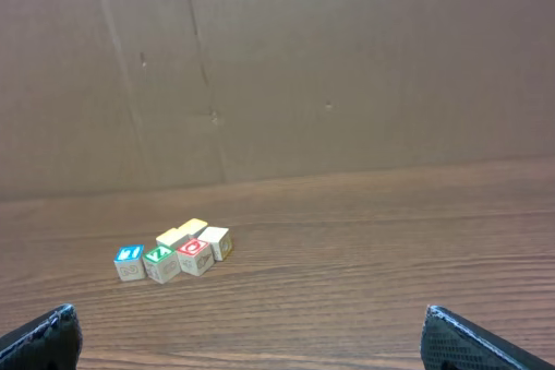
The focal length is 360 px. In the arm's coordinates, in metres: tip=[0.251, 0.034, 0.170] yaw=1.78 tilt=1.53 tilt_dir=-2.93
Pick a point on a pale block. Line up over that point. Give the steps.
Pale block: at (216, 235)
Where the gripper would land: below the image
Offset right in the image ≈ -0.066 m
Offset up in the image ≈ 0.298 m
Image right, in the arm's axes = (cos(yaw), sin(yaw)) = (cos(1.78), sin(1.78)) = (-0.208, 0.978)
Image up, in the arm's axes = (-sin(yaw), cos(yaw)) = (-0.978, -0.208)
Move = offset right · image right + offset up · image up = -0.066 · (-0.208, 0.978) + 0.298 · (-0.978, -0.208) = (-0.278, -0.127) m
Target = tip + move = (0.251, 0.034) + (-0.278, -0.127) = (-0.027, -0.093) m
Distance to move = √((-0.278)² + (-0.127)²) = 0.306 m
Lined up before the move (within 0.02 m)? 0.306 ≥ 0.02, so no
